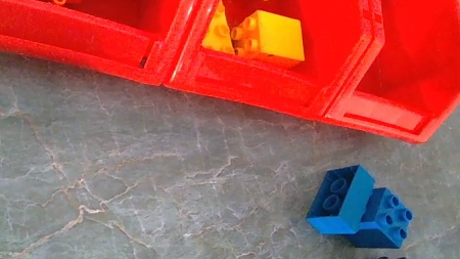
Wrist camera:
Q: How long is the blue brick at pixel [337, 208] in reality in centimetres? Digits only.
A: 5.3
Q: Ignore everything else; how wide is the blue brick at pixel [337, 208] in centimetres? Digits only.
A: 3.5
